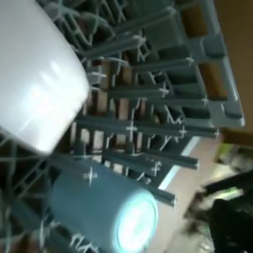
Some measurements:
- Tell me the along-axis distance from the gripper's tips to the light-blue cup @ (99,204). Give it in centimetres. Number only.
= 6.9
